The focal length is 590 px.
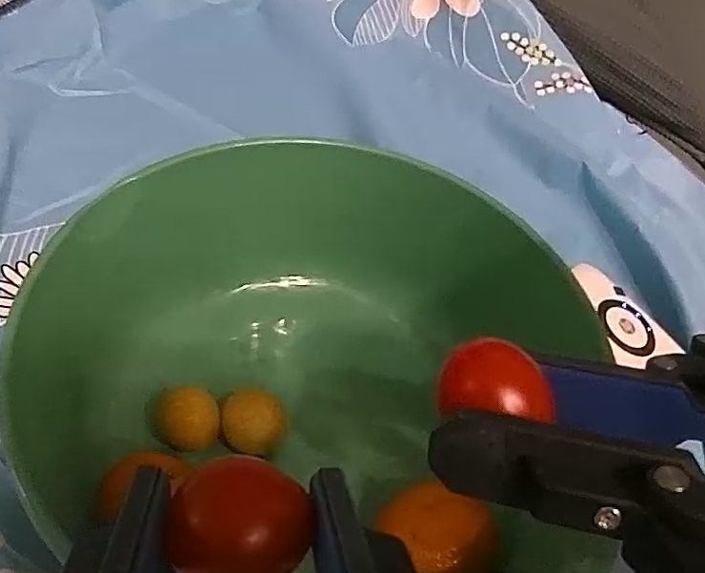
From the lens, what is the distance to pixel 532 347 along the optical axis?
0.232 m

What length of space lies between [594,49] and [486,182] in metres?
0.300

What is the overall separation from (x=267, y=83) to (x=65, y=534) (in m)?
0.384

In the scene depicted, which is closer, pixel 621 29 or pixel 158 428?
pixel 158 428

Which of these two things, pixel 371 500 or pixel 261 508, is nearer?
pixel 261 508

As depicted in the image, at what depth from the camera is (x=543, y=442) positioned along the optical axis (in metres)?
0.101

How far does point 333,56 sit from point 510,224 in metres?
0.324

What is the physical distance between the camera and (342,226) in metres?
0.265

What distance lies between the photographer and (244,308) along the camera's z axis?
260 mm

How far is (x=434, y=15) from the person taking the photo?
530 millimetres

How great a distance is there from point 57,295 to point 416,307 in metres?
0.160

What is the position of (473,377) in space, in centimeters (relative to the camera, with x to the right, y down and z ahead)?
(2.5, 1.8, 11.7)

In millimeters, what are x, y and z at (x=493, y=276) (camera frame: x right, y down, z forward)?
(60, -5, 245)

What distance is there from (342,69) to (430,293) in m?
0.282

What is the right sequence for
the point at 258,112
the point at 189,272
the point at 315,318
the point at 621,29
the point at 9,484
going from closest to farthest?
the point at 9,484, the point at 189,272, the point at 315,318, the point at 258,112, the point at 621,29

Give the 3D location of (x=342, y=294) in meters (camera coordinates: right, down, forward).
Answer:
(-0.005, 0.004, 0.277)

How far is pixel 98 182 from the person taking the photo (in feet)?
1.044

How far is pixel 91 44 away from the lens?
0.405m

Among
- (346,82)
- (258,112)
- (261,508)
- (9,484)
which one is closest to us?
(261,508)

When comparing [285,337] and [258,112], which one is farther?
[258,112]

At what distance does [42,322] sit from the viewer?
0.173 meters

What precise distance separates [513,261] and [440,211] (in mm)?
38

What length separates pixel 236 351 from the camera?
0.821ft
